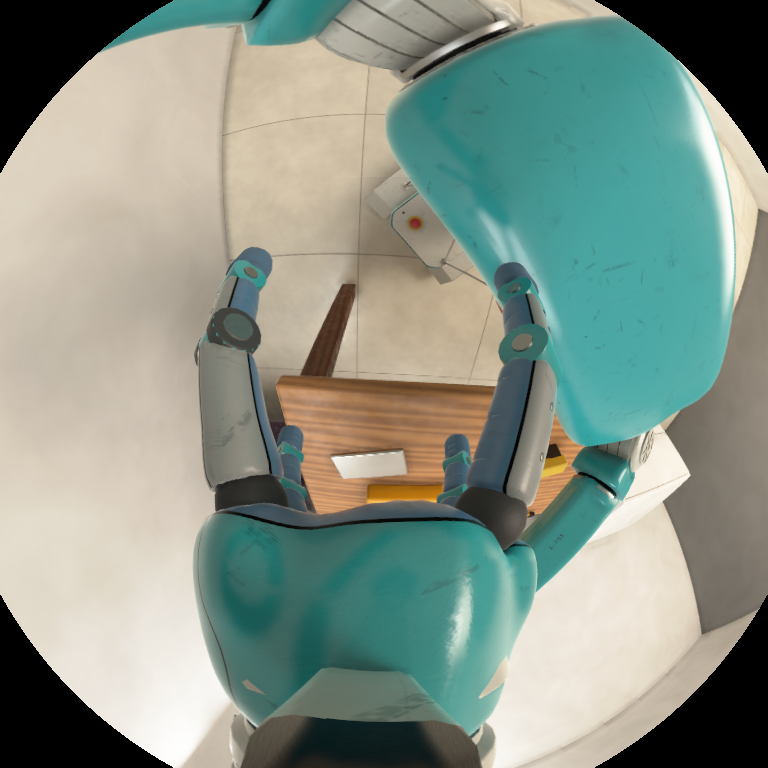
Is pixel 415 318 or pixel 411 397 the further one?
pixel 415 318

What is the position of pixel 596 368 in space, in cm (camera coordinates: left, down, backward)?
(-16.7, -1.2, -16.1)

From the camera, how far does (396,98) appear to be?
9.1cm

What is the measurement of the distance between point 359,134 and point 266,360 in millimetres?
1162

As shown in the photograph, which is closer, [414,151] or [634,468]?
[414,151]

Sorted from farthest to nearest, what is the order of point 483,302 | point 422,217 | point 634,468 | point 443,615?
point 483,302, point 422,217, point 634,468, point 443,615

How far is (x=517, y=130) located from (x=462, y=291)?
42.45 inches

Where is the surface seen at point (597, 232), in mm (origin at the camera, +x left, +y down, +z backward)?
(-118, -84, -94)

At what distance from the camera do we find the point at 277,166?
0.723m

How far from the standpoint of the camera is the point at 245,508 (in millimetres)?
36

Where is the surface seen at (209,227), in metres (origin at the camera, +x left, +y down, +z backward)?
(0.692, -0.620, -0.755)

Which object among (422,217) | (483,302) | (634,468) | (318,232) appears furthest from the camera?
(483,302)

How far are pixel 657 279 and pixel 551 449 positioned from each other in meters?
0.612

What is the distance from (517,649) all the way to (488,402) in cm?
189.6

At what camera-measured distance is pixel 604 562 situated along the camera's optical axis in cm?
131.2

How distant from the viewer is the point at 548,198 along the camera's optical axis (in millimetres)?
92

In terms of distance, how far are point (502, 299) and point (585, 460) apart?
35.3 centimetres

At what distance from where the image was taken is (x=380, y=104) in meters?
0.574

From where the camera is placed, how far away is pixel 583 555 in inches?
55.66

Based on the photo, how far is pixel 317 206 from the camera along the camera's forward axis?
0.847m

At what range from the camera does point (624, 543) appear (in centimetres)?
139.2

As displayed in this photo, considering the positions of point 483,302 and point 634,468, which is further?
point 483,302

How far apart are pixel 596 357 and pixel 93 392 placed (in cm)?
90.1
